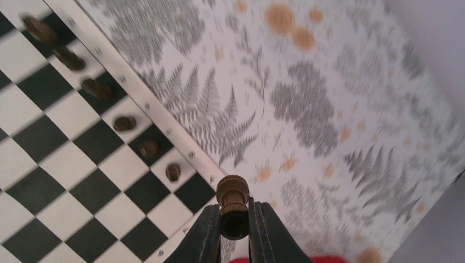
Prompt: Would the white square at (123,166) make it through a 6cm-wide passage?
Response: Yes

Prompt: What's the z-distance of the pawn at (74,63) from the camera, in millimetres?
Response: 221mm

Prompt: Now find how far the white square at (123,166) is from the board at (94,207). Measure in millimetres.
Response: 51mm

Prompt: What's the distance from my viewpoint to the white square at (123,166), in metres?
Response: 0.253m

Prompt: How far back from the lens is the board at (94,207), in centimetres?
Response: 24.6cm

